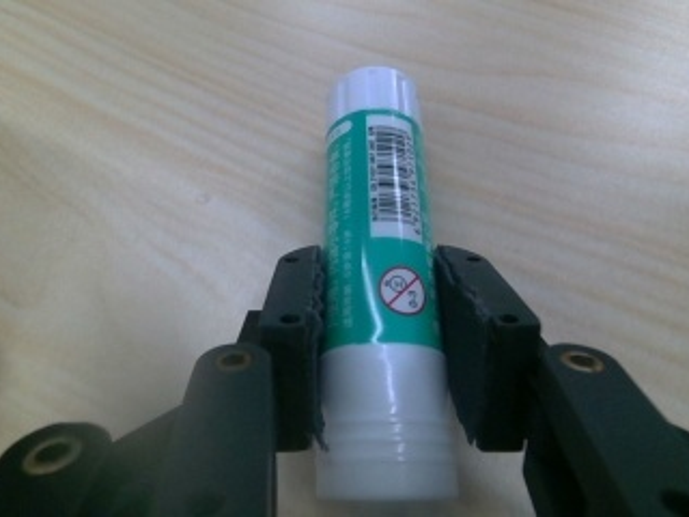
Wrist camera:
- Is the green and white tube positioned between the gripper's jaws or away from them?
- Between the jaws
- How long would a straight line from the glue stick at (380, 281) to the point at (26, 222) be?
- 10.6 cm or so.
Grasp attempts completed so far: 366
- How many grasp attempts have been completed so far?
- 366 grasp attempts
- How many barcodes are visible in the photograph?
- There is one barcode visible.
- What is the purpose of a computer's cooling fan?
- A cooling fan moves air through the computer to prevent its components from overheating.
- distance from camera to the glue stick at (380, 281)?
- 8.6 cm.
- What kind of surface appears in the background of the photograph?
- A light wood-grain surface
